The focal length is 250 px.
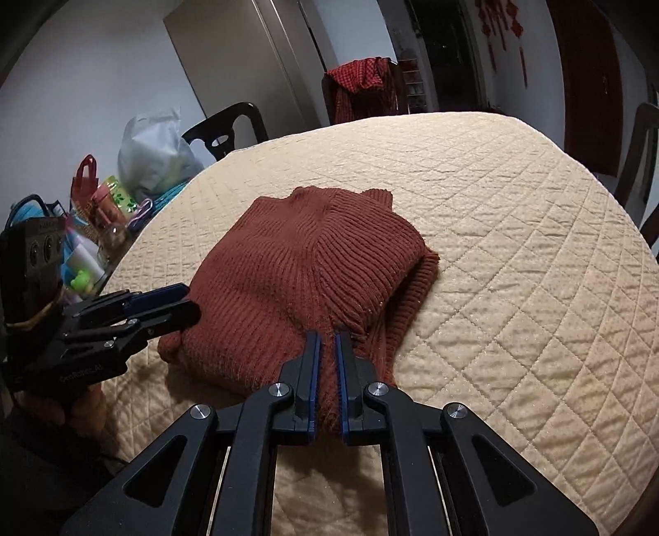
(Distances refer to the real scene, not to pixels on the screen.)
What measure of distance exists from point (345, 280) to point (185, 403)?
0.491 feet

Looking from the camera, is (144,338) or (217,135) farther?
(217,135)

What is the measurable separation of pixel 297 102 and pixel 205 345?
1.186 metres

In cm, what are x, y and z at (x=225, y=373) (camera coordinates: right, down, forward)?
(-5.5, 5.4, 12.4)

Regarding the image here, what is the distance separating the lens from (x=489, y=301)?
14.0 centimetres

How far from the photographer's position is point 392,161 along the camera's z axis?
12.63 inches

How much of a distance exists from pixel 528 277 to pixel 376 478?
16.1 centimetres

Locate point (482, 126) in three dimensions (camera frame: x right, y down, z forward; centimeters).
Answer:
(30.0, -28.5, 35.6)

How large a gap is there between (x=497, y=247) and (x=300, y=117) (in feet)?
3.782

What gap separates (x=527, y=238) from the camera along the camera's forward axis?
157mm

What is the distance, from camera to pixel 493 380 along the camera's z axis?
10.7cm

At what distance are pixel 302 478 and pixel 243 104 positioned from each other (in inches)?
39.71

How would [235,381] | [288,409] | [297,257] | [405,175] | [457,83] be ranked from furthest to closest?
[457,83] → [405,175] → [297,257] → [235,381] → [288,409]

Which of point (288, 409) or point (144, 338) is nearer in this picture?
point (288, 409)

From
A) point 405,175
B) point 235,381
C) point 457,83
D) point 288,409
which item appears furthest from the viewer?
point 457,83

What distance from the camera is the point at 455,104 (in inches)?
94.32

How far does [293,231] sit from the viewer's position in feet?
0.641

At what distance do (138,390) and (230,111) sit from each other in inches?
37.19

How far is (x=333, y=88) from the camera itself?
2.945ft

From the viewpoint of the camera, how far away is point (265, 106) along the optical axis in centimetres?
101.1

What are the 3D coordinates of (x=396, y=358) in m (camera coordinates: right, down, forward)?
(0.041, 0.049, 0.138)

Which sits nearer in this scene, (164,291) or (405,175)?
(164,291)

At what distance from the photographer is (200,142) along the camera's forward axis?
0.857 m
